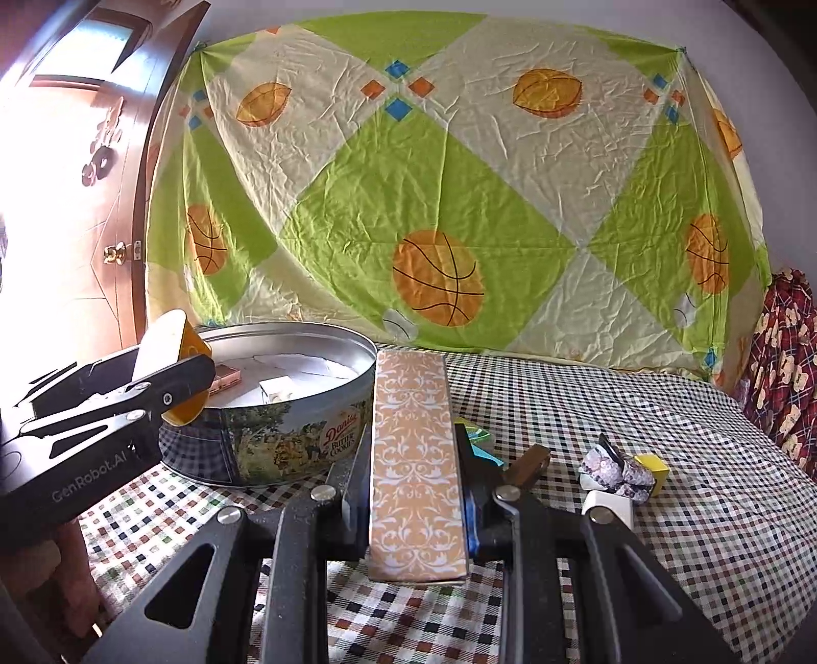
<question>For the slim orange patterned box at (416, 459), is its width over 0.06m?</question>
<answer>No.</answer>
